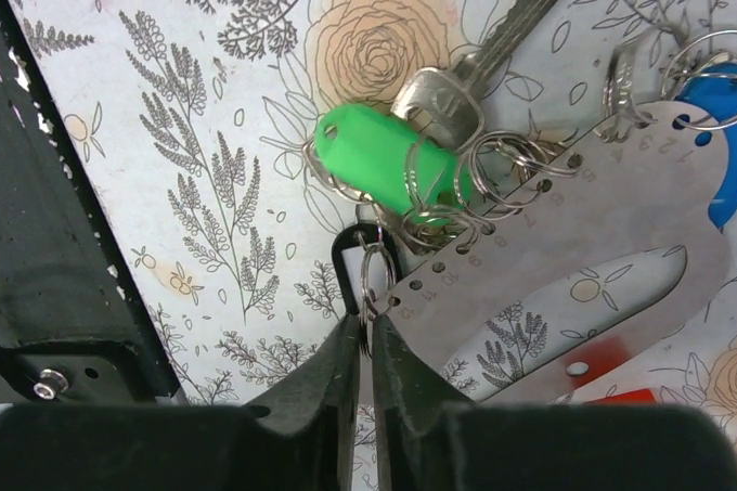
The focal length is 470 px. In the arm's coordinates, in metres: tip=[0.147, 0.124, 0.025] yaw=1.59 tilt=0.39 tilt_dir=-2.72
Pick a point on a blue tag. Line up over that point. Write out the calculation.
Blue tag: pixel (722, 97)
Spot straight below the gripper: (372, 295)
Error right in the picture ≈ 0.091 m
Error up in the picture ≈ 0.068 m
Picture right, in the arm's axes = (cos(yaw), sin(yaw)) = (cos(1.59), sin(1.59)) = (-0.019, 1.000)
Picture up, in the arm's axes = (-sin(yaw), cos(yaw)) = (-1.000, -0.019)
Move = error right × picture right + error up × picture up = 0.091 × (-0.019, 1.000) + 0.068 × (-1.000, -0.019) = (-0.070, 0.090) m
Target = tip + move = (0.147, 0.124) + (-0.070, 0.090) = (0.077, 0.214) m
Length of the move = √((-0.070)² + 0.090²) = 0.114 m
Lined up before the move (within 0.02 m)? 0.114 ≥ 0.02, so no
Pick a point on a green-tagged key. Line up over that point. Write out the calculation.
Green-tagged key: pixel (364, 140)
Spot straight below the gripper: (372, 295)
Error right in the picture ≈ -0.001 m
Error up in the picture ≈ 0.056 m
Picture right, in the arm's axes = (cos(yaw), sin(yaw)) = (cos(1.59), sin(1.59)) = (-0.019, 1.000)
Picture up, in the arm's axes = (-sin(yaw), cos(yaw)) = (-1.000, -0.019)
Move = error right × picture right + error up × picture up = -0.001 × (-0.019, 1.000) + 0.056 × (-1.000, -0.019) = (-0.056, -0.002) m
Target = tip + move = (0.147, 0.124) + (-0.056, -0.002) = (0.091, 0.122) m
Length of the move = √((-0.056)² + (-0.002)²) = 0.056 m
Lined up before the move (within 0.02 m)? 0.056 ≥ 0.02, so no
